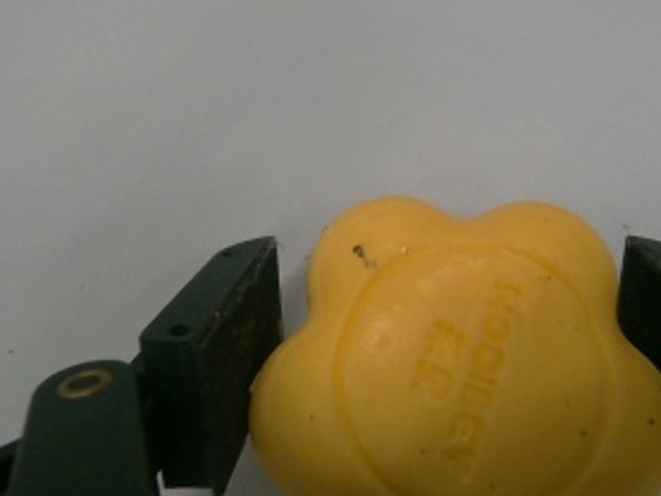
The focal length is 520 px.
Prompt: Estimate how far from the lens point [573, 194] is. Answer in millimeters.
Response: 115 millimeters

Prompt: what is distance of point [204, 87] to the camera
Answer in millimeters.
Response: 133 millimeters

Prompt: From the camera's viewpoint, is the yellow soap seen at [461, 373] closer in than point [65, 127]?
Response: yep

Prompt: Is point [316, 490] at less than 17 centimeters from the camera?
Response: yep

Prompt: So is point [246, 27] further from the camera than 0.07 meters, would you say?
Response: yep

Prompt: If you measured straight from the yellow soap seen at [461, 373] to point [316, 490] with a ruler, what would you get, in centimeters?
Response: 2.6 centimeters

